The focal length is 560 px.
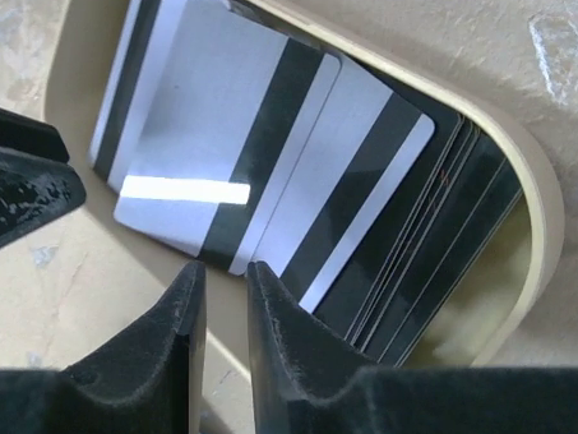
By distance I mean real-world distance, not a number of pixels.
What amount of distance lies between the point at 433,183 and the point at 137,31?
0.126m

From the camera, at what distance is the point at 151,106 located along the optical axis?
20.7cm

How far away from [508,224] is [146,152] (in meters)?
0.129

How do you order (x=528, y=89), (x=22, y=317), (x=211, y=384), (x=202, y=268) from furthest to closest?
(x=22, y=317)
(x=211, y=384)
(x=528, y=89)
(x=202, y=268)

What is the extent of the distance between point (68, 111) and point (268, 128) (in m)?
0.094

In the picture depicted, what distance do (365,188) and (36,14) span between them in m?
0.224

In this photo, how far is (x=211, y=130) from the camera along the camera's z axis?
19.6 cm

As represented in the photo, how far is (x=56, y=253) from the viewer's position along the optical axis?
29.8 cm

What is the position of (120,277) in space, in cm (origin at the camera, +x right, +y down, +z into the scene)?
(-8.4, 3.0, 26.9)

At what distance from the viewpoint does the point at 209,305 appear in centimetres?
19.1

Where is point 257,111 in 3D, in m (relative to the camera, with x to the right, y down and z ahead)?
(-0.011, -0.036, 0.188)

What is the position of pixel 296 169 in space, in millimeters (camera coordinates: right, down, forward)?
(2, -16, 187)

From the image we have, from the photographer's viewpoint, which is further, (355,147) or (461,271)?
(355,147)

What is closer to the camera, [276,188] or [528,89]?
[528,89]

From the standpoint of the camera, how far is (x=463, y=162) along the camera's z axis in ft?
0.492

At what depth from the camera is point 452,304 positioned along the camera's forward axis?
171 mm

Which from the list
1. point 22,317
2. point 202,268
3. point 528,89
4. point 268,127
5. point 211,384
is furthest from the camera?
point 22,317

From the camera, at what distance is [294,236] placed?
0.189 metres

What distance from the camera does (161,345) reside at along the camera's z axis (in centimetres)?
8.7

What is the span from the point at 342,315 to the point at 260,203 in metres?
0.049

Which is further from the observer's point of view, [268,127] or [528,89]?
[268,127]

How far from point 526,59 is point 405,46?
3.6 cm

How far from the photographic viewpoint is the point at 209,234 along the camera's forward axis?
205 millimetres
